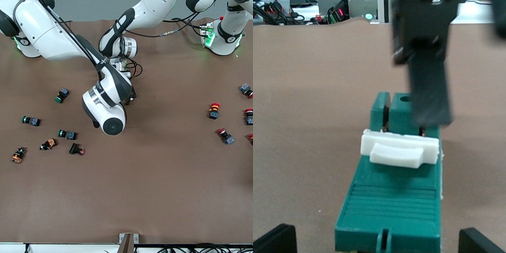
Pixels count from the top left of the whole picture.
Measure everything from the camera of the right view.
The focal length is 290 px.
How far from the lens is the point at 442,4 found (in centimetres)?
15.6

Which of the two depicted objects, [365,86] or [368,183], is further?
[365,86]

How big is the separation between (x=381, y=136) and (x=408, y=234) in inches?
1.89

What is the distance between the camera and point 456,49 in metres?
0.459

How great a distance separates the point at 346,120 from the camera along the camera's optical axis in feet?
0.851

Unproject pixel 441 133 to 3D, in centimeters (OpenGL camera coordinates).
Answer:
(5.1, -0.6, -23.3)

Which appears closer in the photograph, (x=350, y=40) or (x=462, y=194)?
(x=462, y=194)

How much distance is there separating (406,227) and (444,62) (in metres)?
0.094

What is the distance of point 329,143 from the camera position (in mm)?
229

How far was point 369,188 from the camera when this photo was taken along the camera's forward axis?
13.7cm

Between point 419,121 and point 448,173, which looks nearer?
point 419,121

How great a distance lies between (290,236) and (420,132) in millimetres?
87

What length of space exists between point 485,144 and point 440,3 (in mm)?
112

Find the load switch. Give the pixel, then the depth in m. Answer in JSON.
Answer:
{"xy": [393, 200], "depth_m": 0.129}

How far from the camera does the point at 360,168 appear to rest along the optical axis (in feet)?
0.487

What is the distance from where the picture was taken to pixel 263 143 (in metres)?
0.234

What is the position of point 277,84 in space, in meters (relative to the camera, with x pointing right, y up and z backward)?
(-0.121, 0.050, -0.351)

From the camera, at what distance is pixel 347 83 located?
34.1cm
